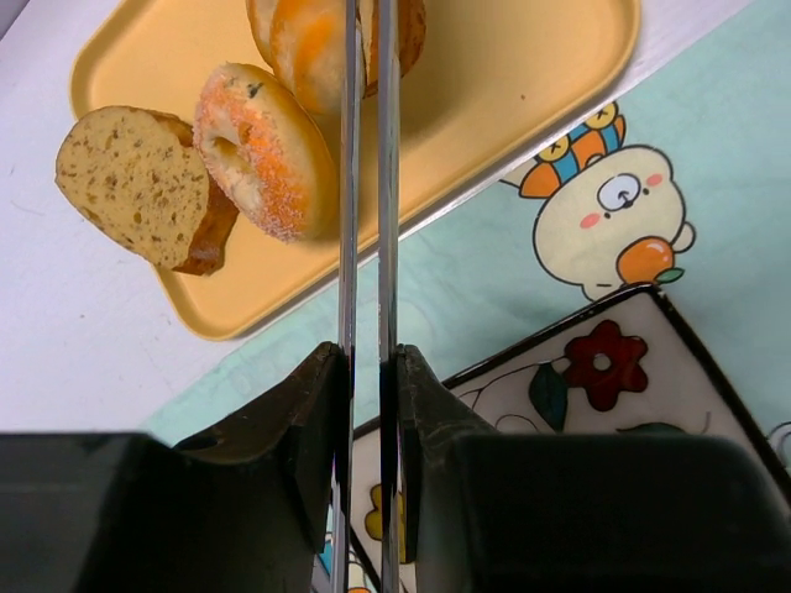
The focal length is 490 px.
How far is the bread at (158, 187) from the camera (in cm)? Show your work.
Physical span ≈ 11.9 cm
Edge pixels: (71, 129), (228, 234)
Span in the image = √((228 - 71)² + (234 - 129)²) = 189 px
Distance = focal length × physical span / span in the image = 490 × 11.9 / 189 = 30.9 cm
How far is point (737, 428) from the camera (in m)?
0.210
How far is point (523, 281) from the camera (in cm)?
25.0
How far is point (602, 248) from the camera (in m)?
0.235
